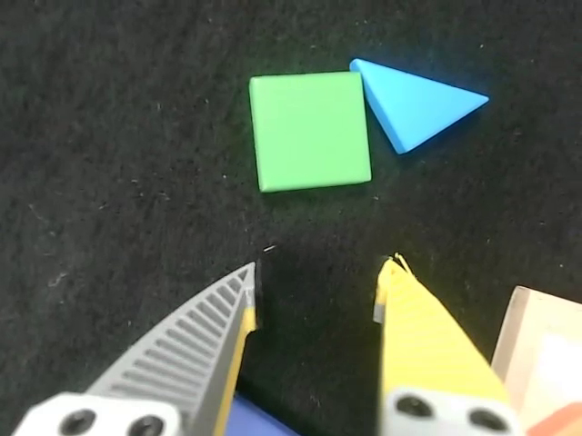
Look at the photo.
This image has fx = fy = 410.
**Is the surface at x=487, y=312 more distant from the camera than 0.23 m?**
No.

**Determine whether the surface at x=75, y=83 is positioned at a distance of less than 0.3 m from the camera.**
Yes.

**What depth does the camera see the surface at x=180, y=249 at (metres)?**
0.14

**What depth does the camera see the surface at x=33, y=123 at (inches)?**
5

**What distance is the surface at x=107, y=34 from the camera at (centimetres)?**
13

